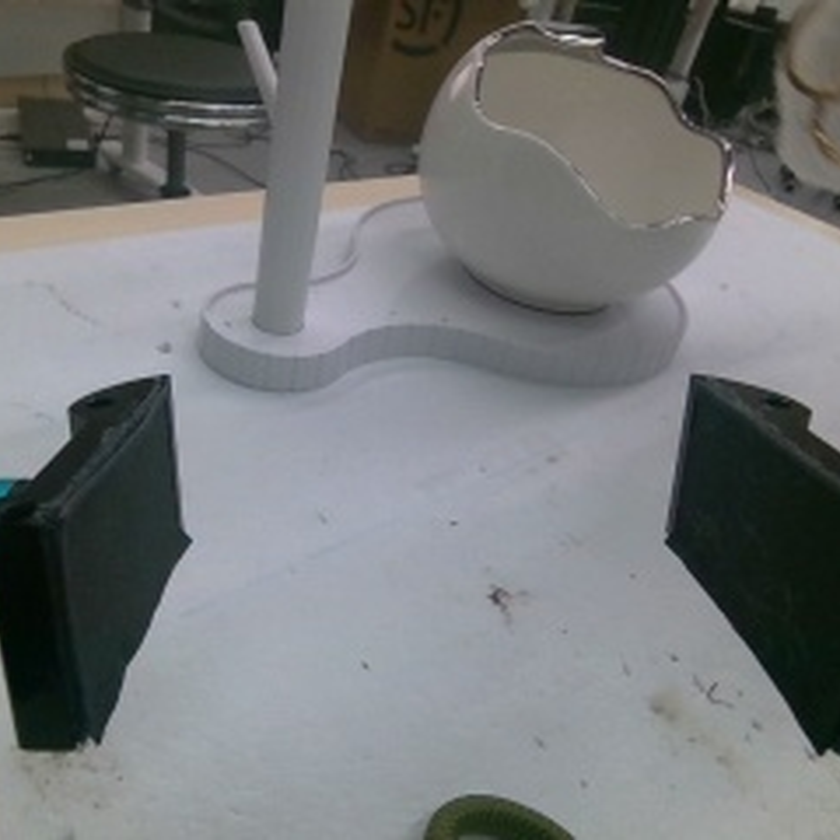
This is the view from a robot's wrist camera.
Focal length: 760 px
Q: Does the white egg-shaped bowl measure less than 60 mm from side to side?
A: no
